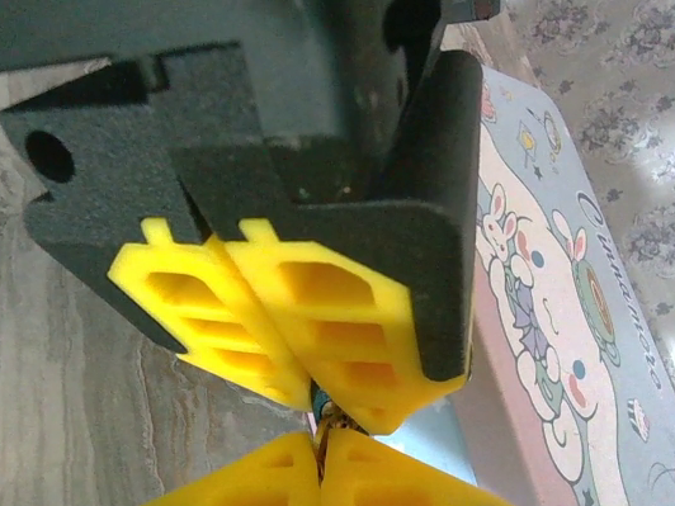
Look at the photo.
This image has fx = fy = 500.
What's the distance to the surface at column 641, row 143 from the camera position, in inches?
It's about 18.3 inches away.

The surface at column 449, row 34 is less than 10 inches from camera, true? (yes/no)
No

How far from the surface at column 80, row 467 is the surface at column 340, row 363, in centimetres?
Around 8.1 centimetres.

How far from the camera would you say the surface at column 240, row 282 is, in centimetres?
About 6.1 centimetres from the camera.

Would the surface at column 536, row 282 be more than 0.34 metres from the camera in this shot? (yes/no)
No

